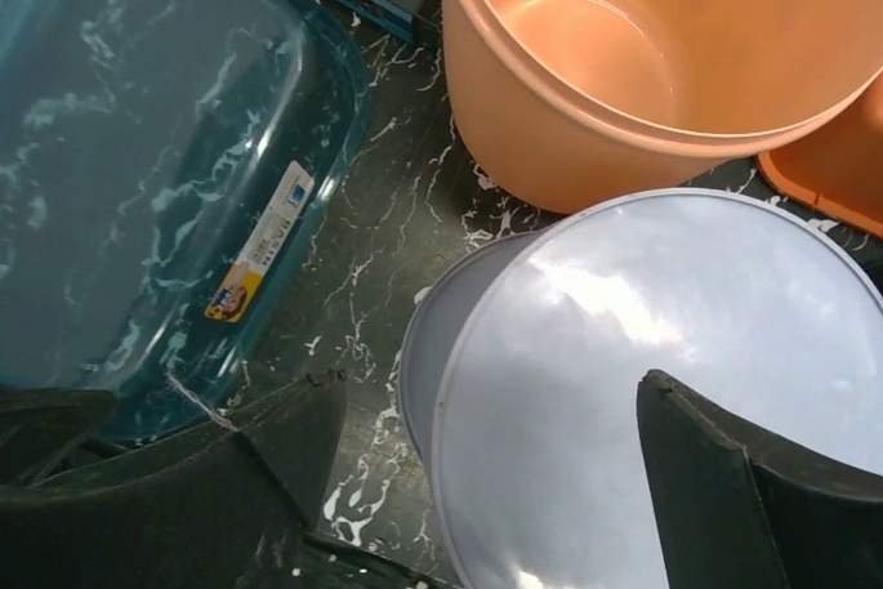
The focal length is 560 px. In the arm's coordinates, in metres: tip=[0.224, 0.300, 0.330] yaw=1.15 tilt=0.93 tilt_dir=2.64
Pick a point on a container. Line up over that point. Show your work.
Container: at (597, 57)
Where the gripper would land: (478, 372)
Offset right in the image ≈ 0.117 m
Offset up in the image ≈ 0.258 m
Image right, in the arm's axes = (cos(yaw), sin(yaw)) = (cos(1.15), sin(1.15)) = (0.408, 0.913)
Image up, in the arm's axes = (-sin(yaw), cos(yaw)) = (-0.913, 0.408)
Move = offset right × image right + offset up × image up = 0.117 × (0.408, 0.913) + 0.258 × (-0.913, 0.408) = (-0.188, 0.212) m
New position = tip + move = (0.224, 0.300) + (-0.188, 0.212) = (0.036, 0.512) m
Distance to move = √((-0.188)² + 0.212²) = 0.283 m
Already lined up (within 0.02 m)? 0.283 ≥ 0.02, so no
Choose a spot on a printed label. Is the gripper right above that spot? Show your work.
Printed label: at (236, 290)
Where the gripper would land: (478, 372)
Offset right in the image ≈ -0.163 m
Offset up in the image ≈ 0.049 m
Image right, in the arm's axes = (cos(yaw), sin(yaw)) = (cos(1.15), sin(1.15)) = (0.408, 0.913)
Image up, in the arm's axes = (-sin(yaw), cos(yaw)) = (-0.913, 0.408)
Move = offset right × image right + offset up × image up = -0.163 × (0.408, 0.913) + 0.049 × (-0.913, 0.408) = (-0.111, -0.129) m
New position = tip + move = (0.224, 0.300) + (-0.111, -0.129) = (0.113, 0.171) m
Distance to move = √((-0.111)² + (-0.129)²) = 0.170 m
Lined up (within 0.02 m)? 0.170 ≥ 0.02, so no
